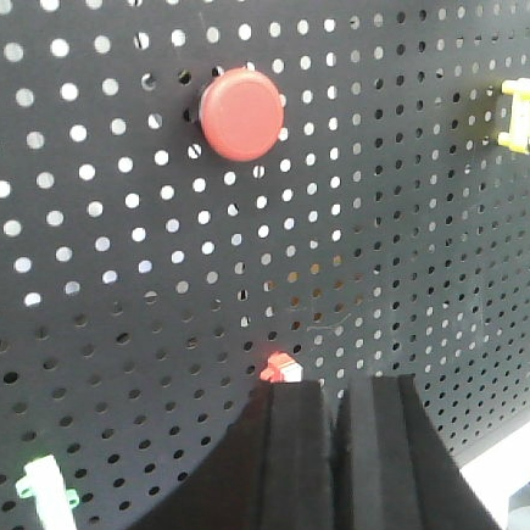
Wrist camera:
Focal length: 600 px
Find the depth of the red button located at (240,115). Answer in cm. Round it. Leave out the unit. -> 25
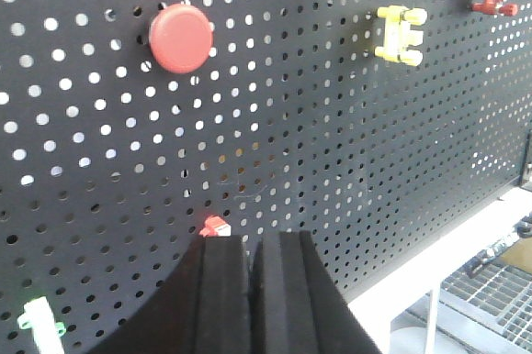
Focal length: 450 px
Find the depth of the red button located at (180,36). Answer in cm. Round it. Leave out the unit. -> 25
